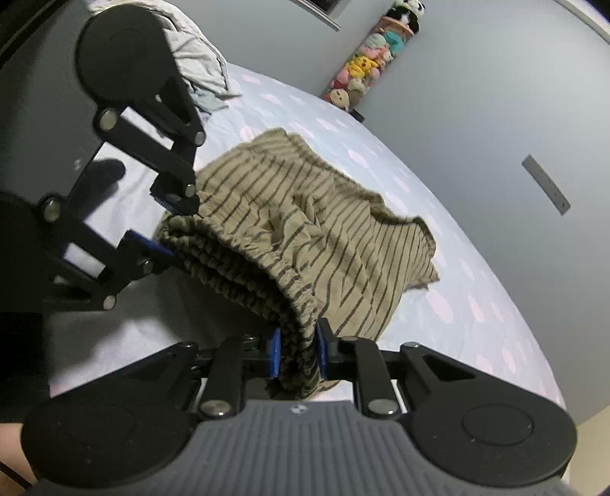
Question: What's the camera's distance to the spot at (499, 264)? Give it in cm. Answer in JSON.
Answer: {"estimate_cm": 141.5}

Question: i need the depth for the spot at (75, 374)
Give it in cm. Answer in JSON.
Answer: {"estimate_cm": 10.0}

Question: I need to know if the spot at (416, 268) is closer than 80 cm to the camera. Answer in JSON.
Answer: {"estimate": true}

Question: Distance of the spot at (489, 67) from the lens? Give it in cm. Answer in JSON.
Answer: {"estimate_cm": 133.4}

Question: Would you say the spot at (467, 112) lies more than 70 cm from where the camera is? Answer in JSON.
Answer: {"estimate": true}

